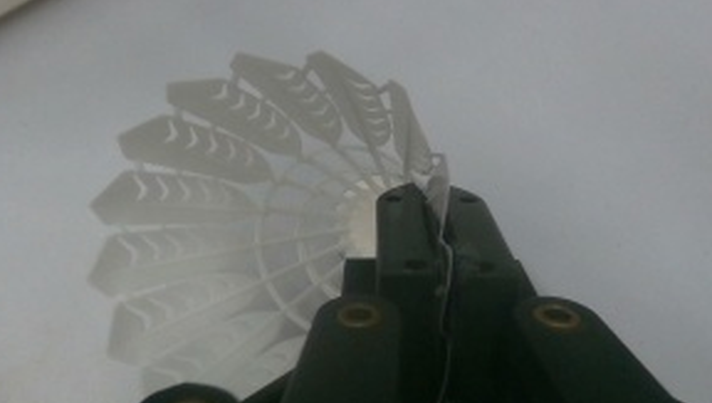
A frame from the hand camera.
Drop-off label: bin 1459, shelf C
Where along the depth axis is the shuttlecock located at (258, 213), counting from the camera, in centimetres? -> About 15.5 cm
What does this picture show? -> It shows a dark gripper at the edge of a pale shuttlecock on a plain, light surface.
Quick one: depth of the spot at (211, 55), in centimetres? -> About 17.7 cm
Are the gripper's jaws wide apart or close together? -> The jaws are close together.
Tell me the distance from the viewpoint to the spot at (169, 129). (Unit: centimetres) -> About 16.5 cm
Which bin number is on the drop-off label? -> Bin 1459
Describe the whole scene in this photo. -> A pale shuttlecock with a slatted, feather-like skirt is on a plain, light grey surface. A dark gripper reaches in from the bottom of the picture, with its jaws at the shuttlecock's edge. Nothing else stands out on the surface around them.
